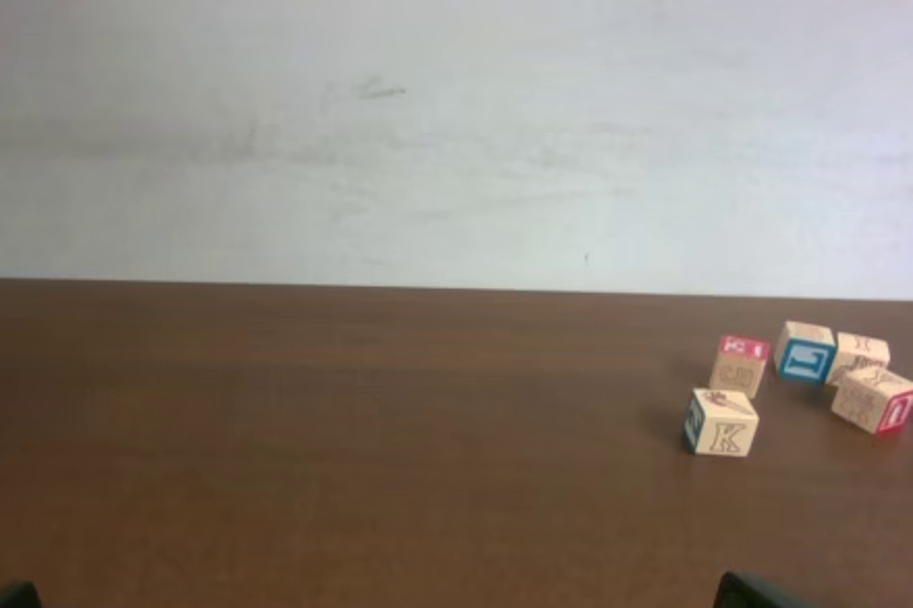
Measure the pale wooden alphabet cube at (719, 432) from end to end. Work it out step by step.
Physical span ~ 3.8 cm
Opposite edges: (717, 455), (724, 393)
Span in the image = sqrt((724 - 717)**2 + (455 - 393)**2) = 62 px
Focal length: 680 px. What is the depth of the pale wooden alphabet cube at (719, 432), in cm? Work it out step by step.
Distance from the camera = focal length * physical span / span in the image = 680 * 3.8 / 62 = 41.7 cm
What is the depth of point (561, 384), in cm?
48.1
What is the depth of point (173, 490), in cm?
38.0
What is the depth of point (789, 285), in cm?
61.0
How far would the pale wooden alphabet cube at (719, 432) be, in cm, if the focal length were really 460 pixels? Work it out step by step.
Distance from the camera = focal length * physical span / span in the image = 460 * 3.8 / 62 = 28.2 cm
